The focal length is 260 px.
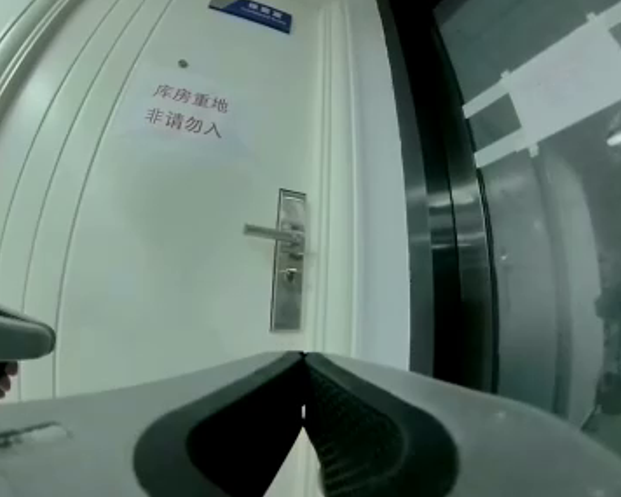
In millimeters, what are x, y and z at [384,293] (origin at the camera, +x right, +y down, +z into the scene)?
(188, 117, 656)

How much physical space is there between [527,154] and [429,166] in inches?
10.49

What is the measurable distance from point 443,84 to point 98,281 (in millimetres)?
1109

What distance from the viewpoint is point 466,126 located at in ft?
2.201

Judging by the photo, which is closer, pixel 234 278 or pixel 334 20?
pixel 234 278

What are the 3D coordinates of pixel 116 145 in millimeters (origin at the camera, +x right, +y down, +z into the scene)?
(-413, -208, 449)

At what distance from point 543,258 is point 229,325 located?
0.702 m

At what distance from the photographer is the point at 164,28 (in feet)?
1.653

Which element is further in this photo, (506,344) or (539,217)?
(506,344)

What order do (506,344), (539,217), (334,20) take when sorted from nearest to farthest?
(539,217) < (506,344) < (334,20)

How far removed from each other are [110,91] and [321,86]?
0.561 metres

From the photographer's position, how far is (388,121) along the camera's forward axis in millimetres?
758

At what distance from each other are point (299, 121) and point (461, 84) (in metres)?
0.549

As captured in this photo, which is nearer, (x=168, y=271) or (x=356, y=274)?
(x=168, y=271)

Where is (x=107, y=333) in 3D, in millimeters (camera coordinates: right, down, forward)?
(-382, 172, 420)

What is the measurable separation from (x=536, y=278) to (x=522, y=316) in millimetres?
95

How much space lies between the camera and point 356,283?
604mm

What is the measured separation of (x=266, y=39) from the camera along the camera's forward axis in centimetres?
63.6

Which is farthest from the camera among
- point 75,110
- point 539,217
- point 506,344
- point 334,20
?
point 334,20

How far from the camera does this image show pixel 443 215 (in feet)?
2.272

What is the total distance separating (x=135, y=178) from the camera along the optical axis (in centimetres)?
46.6

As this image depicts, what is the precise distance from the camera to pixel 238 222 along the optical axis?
1.827 ft

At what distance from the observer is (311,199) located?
0.633m
